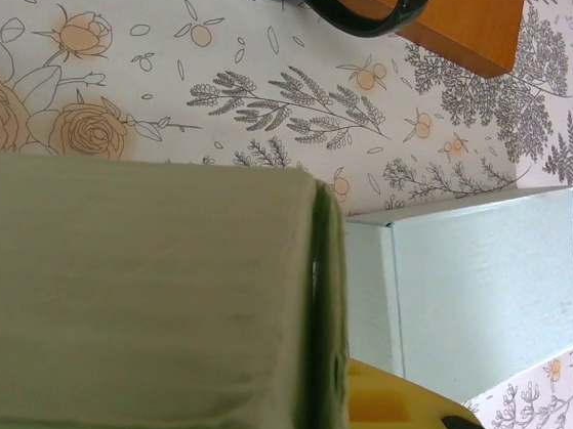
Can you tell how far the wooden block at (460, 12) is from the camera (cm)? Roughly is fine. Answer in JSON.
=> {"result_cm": 22}
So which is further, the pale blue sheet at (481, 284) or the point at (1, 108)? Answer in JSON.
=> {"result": "pale blue sheet at (481, 284)"}
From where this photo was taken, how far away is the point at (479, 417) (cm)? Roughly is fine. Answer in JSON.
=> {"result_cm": 27}
